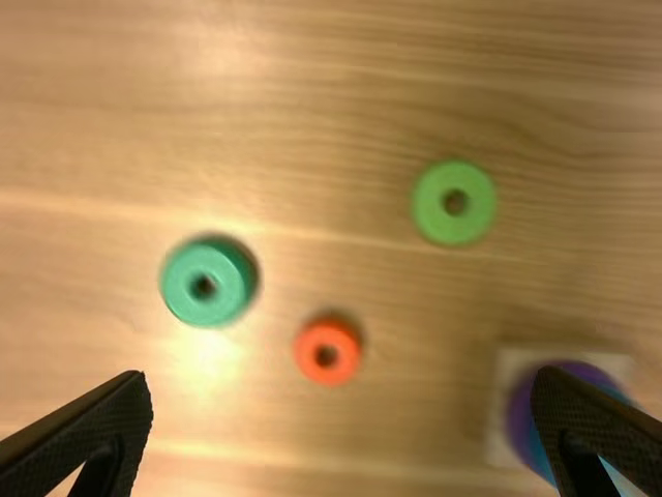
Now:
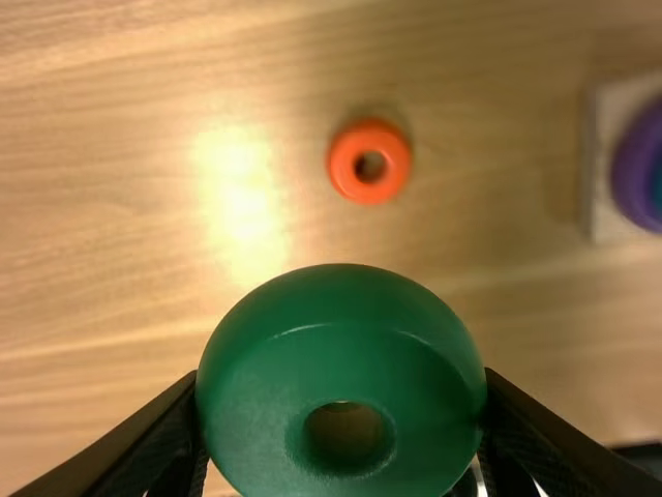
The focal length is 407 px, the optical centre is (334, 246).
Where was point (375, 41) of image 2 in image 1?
[355, 268]
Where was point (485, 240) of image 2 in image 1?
[405, 437]
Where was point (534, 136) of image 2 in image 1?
[456, 364]
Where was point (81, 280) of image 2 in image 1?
[57, 373]
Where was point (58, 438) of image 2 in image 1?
out of view
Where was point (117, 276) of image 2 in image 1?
[89, 379]
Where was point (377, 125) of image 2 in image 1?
[340, 327]
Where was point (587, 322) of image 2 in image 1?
out of view
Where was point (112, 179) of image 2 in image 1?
[125, 302]
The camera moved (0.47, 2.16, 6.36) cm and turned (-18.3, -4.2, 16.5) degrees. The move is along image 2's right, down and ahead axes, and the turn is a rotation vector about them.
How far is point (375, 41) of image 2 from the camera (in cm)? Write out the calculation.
Same point in image 1: (355, 268)
Lens distortion: small
Corrected for the turn = (355, 268) rotated by (18.3, 4.2, -16.5) degrees = (373, 125)
Disparity in y = 125 - 41 = 84 px
Pixels from centre = 125 - 246 = -121 px
Depth = (focal length · move down - pixels from centre · move ahead) / disparity = (407 · 2.16 - (-121) · 6.36) / 84 = (879.12 - (-769.56)) / 84 = 1648.68 / 84 = 19.6 cm
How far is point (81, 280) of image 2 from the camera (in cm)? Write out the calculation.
Same point in image 1: (57, 373)
Lens distortion: small
Corrected for the turn = (57, 373) rotated by (18.3, 4.2, -16.5) degrees = (140, 299)
Disparity in x = 140 - 81 = 59 px
Pixels from centre = 140 - 334 = -194 px
Depth = (focal length · move right - pixels from centre · move ahead) / disparity = (407 · 0.47 - (-194) · 6.36) / 59 = (191.29 - (-1233.84)) / 59 = 1425.13 / 59 = 24.2 cm
